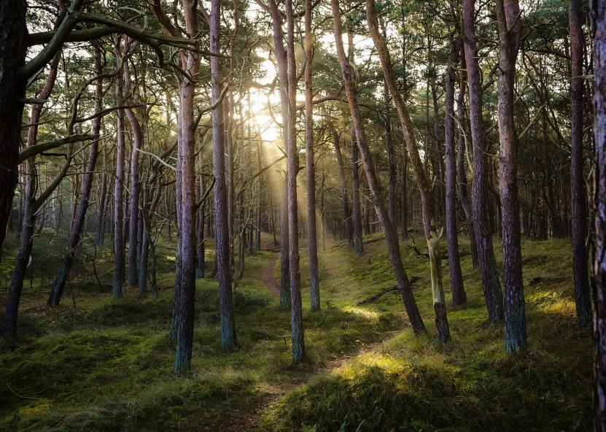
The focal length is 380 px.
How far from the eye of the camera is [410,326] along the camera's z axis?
10.7 m

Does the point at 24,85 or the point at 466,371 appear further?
the point at 466,371

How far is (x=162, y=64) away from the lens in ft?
14.2

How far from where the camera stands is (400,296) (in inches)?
597

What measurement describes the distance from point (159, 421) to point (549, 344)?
687 cm

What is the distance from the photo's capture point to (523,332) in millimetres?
6871

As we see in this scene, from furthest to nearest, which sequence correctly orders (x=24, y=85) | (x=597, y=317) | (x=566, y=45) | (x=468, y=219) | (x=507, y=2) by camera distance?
(x=566, y=45) → (x=468, y=219) → (x=507, y=2) → (x=24, y=85) → (x=597, y=317)

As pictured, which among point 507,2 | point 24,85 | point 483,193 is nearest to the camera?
point 24,85

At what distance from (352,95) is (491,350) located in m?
6.47

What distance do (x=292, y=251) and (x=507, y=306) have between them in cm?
438

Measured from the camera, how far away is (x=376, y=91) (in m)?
22.1

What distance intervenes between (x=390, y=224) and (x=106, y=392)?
6.91 meters

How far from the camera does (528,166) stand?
980 inches

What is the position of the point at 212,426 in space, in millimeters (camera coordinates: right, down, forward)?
(-1314, 3057, 5566)

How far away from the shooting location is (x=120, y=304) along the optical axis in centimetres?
1434

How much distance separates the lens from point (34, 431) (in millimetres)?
5078

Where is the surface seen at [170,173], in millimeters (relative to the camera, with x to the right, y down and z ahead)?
(-7919, -2545, 22859)

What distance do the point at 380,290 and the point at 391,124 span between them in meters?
12.0

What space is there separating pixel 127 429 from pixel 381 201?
269 inches

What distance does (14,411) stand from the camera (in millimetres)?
6379

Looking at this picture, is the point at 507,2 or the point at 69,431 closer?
the point at 69,431

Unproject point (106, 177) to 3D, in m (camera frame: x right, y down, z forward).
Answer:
(-16.32, -3.19, 31.88)
